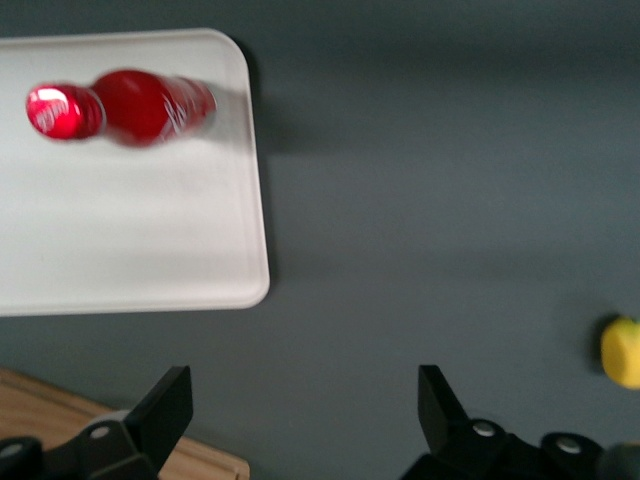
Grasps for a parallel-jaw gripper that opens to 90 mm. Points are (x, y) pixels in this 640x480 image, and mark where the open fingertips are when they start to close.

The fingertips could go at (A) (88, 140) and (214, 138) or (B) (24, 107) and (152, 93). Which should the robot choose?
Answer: B

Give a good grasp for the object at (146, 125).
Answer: [[100, 62], [121, 158]]

